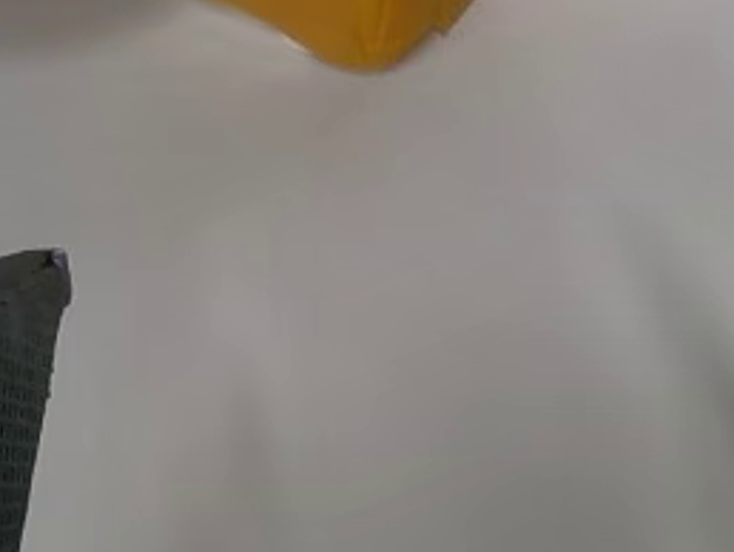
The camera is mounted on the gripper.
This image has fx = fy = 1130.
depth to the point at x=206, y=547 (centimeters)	16.4
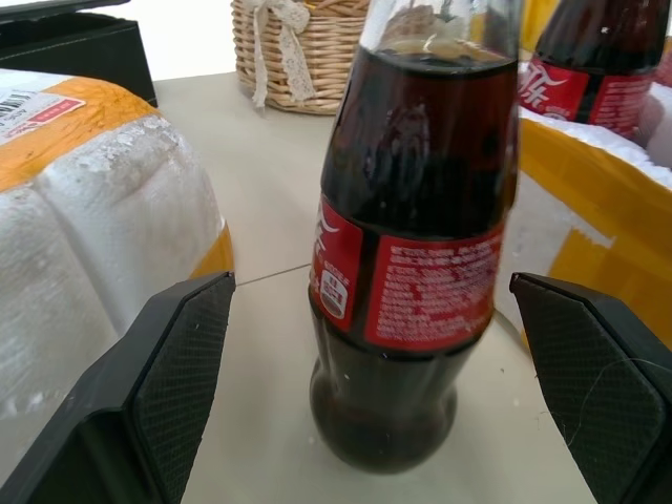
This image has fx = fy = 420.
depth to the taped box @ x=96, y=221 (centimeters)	13.3
